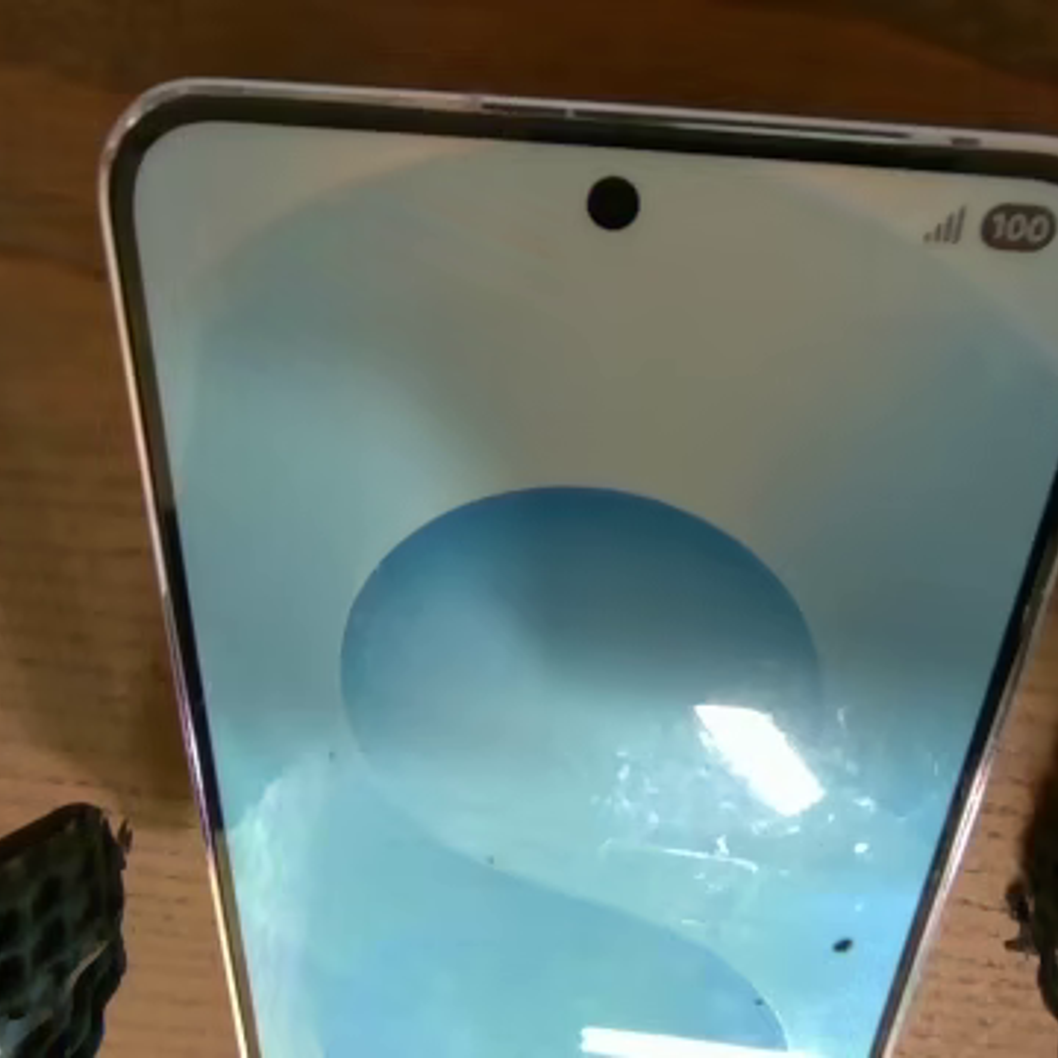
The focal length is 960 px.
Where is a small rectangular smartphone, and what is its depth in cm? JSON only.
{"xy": [627, 380], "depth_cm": 7.0}
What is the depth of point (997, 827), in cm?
9.5
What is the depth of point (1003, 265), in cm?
6.6
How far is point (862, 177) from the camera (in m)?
0.06
